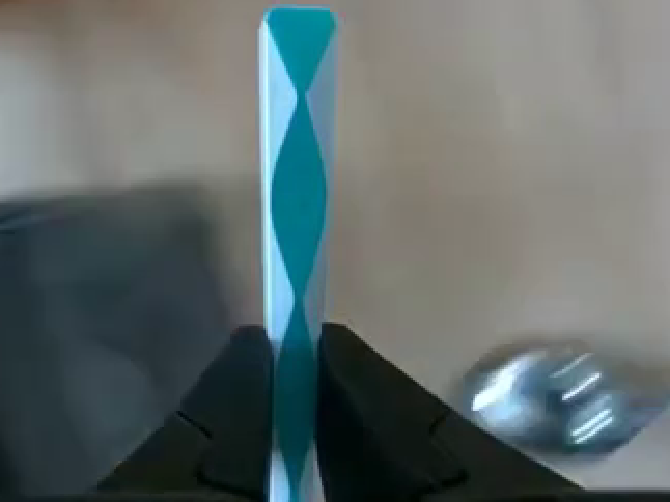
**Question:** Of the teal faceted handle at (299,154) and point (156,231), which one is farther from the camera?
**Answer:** point (156,231)

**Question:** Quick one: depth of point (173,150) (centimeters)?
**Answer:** 22.0 cm

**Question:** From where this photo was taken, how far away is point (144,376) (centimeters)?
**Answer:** 23.9 cm

